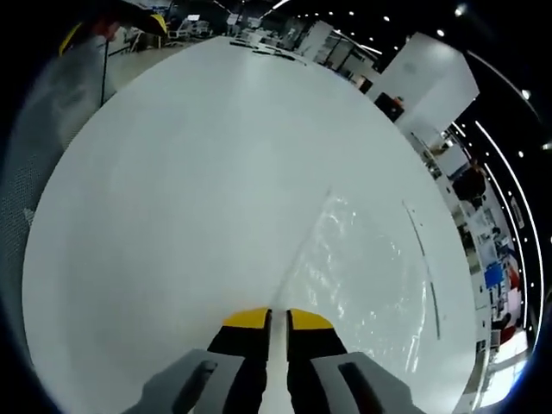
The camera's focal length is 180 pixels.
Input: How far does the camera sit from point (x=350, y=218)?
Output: around 8.3 in
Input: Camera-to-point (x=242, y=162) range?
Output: around 7.3 in
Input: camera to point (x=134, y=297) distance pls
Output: around 3.6 in
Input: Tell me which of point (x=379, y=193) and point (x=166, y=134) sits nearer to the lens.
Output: point (x=166, y=134)
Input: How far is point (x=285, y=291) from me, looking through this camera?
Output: around 5.5 in
